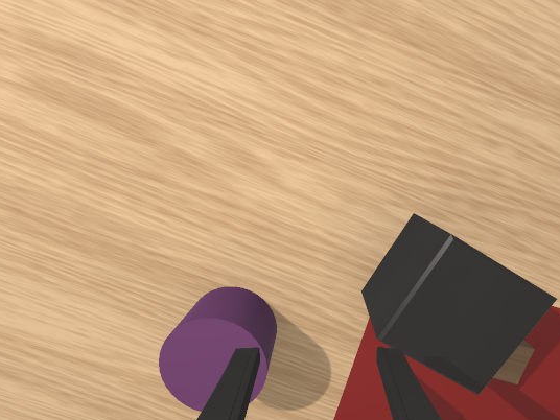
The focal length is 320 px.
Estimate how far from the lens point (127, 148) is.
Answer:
~0.157 m
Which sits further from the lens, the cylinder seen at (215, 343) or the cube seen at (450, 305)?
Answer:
the cylinder
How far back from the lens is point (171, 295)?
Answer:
~0.166 m
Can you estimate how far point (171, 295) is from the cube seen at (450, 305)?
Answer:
~0.130 m
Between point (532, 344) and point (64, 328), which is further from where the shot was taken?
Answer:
point (64, 328)
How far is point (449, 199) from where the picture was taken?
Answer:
~0.142 m
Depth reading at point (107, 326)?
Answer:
~0.173 m
